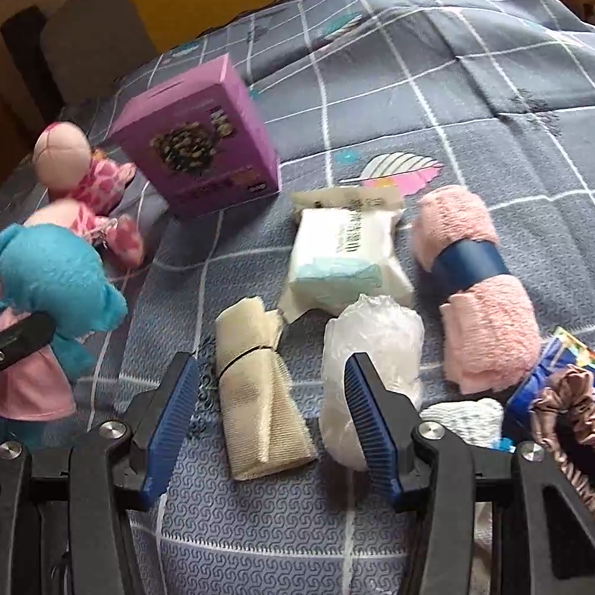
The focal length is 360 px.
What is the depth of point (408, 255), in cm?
22.7
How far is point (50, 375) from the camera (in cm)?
16.5
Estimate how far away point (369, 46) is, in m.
0.384
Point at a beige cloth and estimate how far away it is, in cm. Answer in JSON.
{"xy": [263, 424], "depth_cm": 17.4}
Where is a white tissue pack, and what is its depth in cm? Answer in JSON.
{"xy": [374, 326], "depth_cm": 16.4}
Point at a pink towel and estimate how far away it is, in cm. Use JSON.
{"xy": [492, 334], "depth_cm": 14.2}
